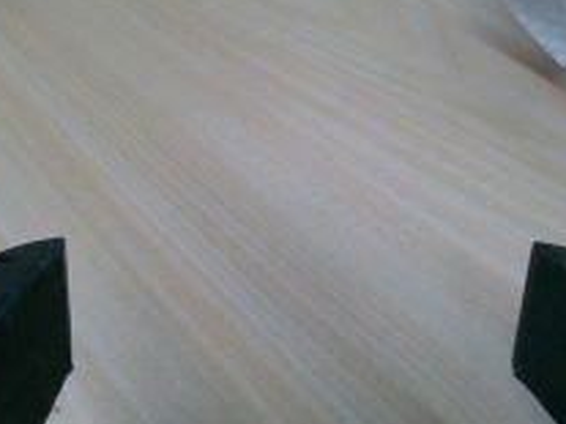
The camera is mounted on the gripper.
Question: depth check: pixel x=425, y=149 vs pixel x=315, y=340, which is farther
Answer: pixel x=425, y=149

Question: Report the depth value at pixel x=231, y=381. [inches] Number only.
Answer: 5.0

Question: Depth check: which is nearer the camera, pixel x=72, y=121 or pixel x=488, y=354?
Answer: pixel x=488, y=354

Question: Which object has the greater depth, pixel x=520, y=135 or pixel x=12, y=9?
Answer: pixel x=12, y=9

